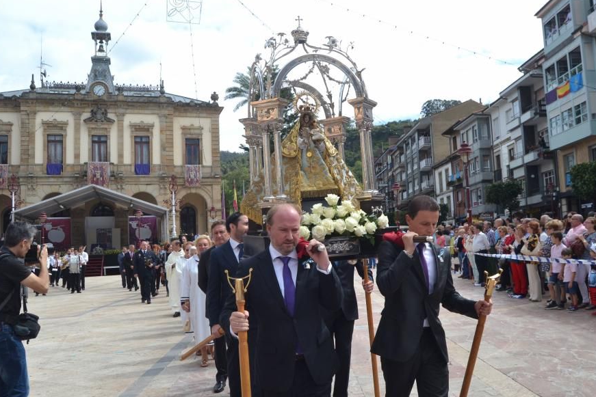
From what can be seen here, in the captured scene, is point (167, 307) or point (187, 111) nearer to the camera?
point (167, 307)

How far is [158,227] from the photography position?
35307mm

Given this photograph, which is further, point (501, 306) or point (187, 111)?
point (187, 111)

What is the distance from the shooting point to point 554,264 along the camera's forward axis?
10.5 m

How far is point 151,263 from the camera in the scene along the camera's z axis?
54.0 feet

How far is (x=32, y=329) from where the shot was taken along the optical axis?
4015 millimetres

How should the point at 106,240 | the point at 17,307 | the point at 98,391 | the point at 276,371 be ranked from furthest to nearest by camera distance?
the point at 106,240 > the point at 98,391 > the point at 17,307 > the point at 276,371

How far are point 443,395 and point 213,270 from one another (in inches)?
102

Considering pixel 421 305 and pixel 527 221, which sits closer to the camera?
pixel 421 305

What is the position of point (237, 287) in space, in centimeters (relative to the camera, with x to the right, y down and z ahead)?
(-37, 54, 303)

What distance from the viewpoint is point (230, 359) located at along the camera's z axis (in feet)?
16.2

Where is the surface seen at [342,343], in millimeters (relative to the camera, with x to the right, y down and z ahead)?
(445, 1452, 4951)

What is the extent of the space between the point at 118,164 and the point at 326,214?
38.3m

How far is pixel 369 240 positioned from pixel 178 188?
37205 mm

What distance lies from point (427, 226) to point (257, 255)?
1.22 m

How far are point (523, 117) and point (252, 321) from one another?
37.6 meters

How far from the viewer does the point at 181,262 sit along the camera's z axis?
11.0 m

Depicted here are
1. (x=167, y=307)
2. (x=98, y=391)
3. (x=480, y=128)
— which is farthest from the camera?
(x=480, y=128)

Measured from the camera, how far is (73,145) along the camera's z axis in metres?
39.3

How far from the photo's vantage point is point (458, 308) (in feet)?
12.5

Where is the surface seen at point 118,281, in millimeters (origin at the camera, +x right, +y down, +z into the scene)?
(-9809, 4554, 27124)

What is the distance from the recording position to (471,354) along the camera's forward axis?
3.64 metres

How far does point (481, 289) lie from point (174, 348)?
9791mm
